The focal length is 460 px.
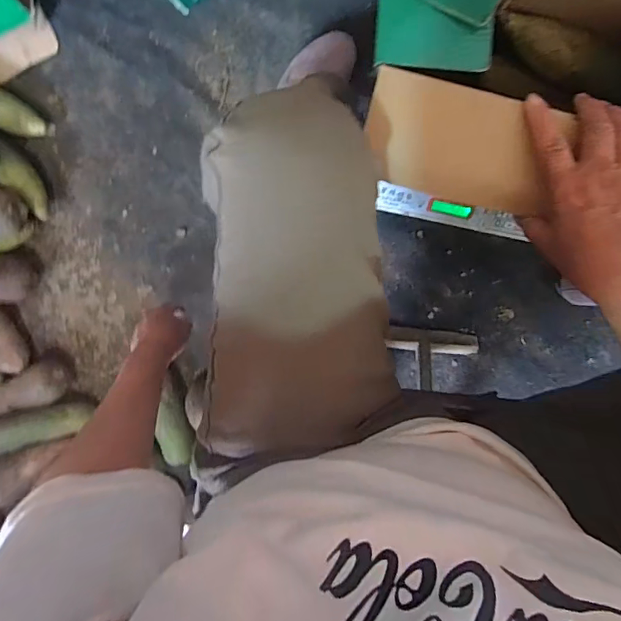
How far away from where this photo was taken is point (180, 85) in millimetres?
689

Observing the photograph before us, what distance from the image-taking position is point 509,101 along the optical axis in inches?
13.21

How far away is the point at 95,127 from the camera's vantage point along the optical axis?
0.724 m

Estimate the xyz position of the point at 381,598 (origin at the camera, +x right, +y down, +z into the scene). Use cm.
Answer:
(3.5, 13.3, 25.1)

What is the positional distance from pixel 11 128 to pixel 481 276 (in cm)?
76.7

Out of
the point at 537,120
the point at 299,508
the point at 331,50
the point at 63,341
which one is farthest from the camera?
the point at 63,341

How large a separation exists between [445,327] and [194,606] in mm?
600

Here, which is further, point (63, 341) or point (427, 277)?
point (63, 341)

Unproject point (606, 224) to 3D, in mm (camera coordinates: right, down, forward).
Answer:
(207, -63, 314)

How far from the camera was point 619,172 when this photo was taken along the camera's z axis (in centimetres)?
31.4

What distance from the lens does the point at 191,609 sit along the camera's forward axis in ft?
0.731

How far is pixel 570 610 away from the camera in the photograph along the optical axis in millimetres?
253

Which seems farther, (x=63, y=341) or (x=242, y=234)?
(x=63, y=341)

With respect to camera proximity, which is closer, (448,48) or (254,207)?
(254,207)

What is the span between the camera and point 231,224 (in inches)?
11.91

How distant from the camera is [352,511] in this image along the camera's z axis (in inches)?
10.94

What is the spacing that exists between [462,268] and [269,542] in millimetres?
565

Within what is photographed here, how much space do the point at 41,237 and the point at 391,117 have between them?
2.194 feet

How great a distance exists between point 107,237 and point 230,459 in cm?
51.6

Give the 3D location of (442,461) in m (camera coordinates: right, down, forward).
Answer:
(0.098, 0.105, 0.365)

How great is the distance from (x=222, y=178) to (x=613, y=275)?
0.899 feet

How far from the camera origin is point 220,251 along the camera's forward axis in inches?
12.48

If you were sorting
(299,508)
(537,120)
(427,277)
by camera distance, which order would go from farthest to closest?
(427,277) → (537,120) → (299,508)
